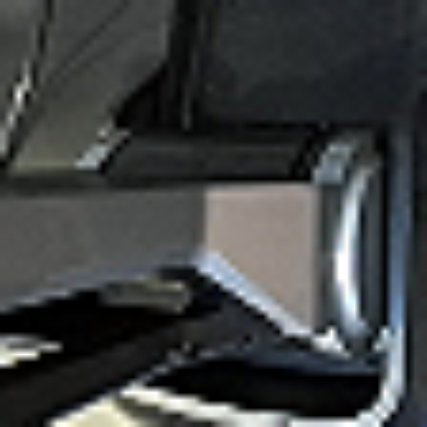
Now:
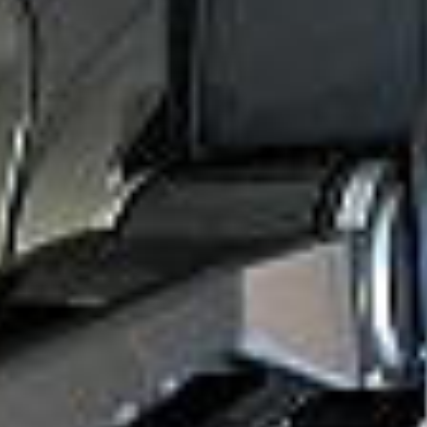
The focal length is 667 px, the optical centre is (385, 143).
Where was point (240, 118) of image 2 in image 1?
[234, 93]
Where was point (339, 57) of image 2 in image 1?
[336, 42]
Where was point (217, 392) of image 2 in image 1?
[168, 313]
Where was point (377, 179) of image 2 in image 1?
[355, 146]
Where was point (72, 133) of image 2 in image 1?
[71, 95]
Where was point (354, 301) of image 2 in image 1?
[318, 254]
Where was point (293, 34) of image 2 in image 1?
[295, 18]
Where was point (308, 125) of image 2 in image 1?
[300, 105]
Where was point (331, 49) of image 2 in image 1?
[329, 34]
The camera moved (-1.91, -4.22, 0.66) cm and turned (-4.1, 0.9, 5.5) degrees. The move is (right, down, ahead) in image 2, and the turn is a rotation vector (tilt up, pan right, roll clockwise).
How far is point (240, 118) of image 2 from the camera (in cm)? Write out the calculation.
In image 1: (234, 93)
Lens distortion: small
Without the rotation = (234, 93) rotated by (4.1, -0.9, -5.5) degrees = (215, 60)
Parallax in y = 60 − 118 = -58 px
Pixels from centre = 60 − 143 = -83 px
Depth = (focal length × move down − pixels from centre × move ahead) / parallax = (667 × (-4.22) − (-83) × 0.66) / (-58) = (-2814.74 − (-54.78)) / (-58) = -2759.96 / (-58) = 47.6 cm
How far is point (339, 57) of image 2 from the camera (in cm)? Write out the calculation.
In image 1: (336, 42)
Lens distortion: small
Without the rotation = (336, 42) rotated by (4.1, -0.9, -5.5) degrees = (313, -2)
Parallax in y = -2 − 57 = -59 px
Pixels from centre = -2 − 143 = -145 px
Depth = (focal length × move down − pixels from centre × move ahead) / parallax = (667 × (-4.22) − (-145) × 0.66) / (-59) = (-2814.74 − (-95.7)) / (-59) = -2719.04 / (-59) = 46.1 cm
